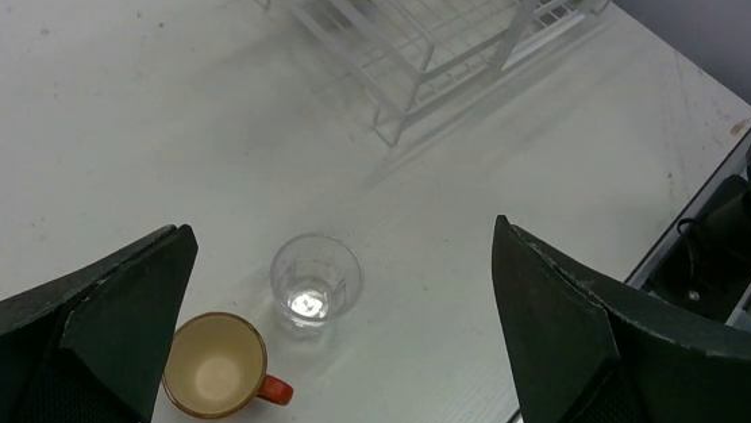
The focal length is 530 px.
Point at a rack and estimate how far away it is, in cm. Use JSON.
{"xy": [466, 12], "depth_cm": 64.5}
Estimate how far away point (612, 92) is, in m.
0.621
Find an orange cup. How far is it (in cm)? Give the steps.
Pixel: (216, 361)
Opposite edges: (212, 312), (233, 413)
Apparent span = √((233 − 212)² + (413 − 312)²) = 103 px
Physical span ≈ 6.4 cm
Depth = focal length × physical span / apparent span = 530 × 6.4 / 103 = 32.9 cm
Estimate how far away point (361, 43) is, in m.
0.582
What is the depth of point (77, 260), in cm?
39.8
